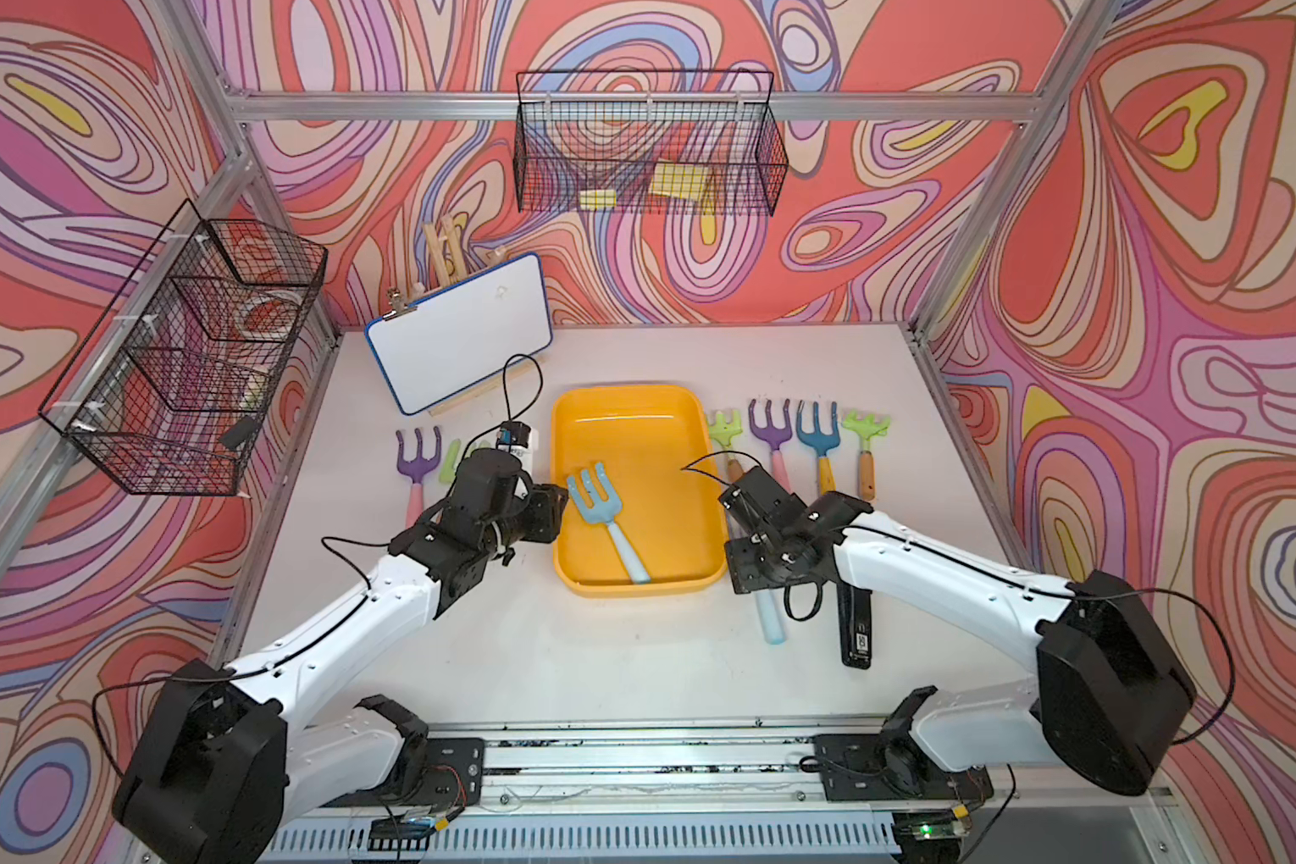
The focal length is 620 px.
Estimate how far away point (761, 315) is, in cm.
125.0
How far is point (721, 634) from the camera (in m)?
0.851
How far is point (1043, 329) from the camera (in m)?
0.928
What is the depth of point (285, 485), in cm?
106.4
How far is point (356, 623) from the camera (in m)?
0.510
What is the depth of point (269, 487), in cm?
105.5
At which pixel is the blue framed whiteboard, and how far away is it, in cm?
(439, 346), 93.3 cm
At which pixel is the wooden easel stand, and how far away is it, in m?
(444, 258), 0.928 m
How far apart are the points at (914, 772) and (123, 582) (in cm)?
91.7
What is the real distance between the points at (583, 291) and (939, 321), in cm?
70.2
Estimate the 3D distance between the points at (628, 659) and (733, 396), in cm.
49.4
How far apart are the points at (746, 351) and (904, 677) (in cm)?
59.9
